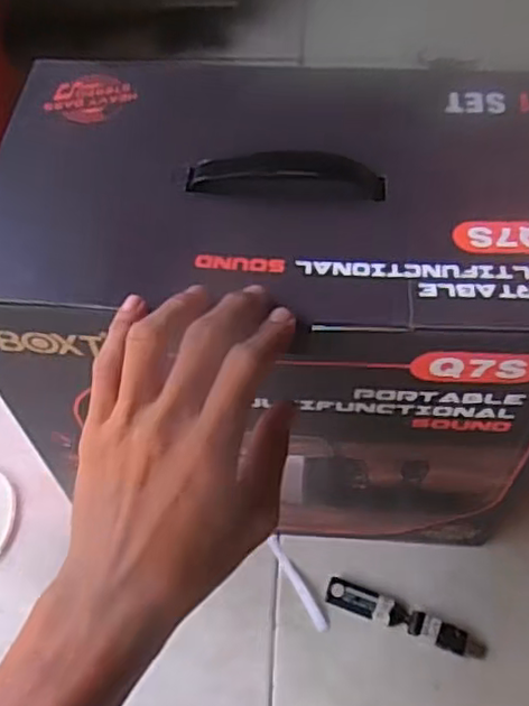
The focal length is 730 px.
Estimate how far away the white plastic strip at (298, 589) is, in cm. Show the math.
Endpoints: (270, 536), (326, 631)
Real size ≈ 8.6 cm
Apparent size = sqrt((326 - 270)^2 + (631 - 536)^2) = 110 px
Distance from the camera = focal length * real size / apparent size = 730 * 8.6 / 110 = 57.1 cm
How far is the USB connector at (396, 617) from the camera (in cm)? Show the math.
Endpoints: (326, 587), (487, 651)
Real size ≈ 13.1 cm
Apparent size = sqrt((487 - 326)^2 + (651 - 587)^2) = 173 px
Distance from the camera = focal length * real size / apparent size = 730 * 13.1 / 173 = 55.3 cm
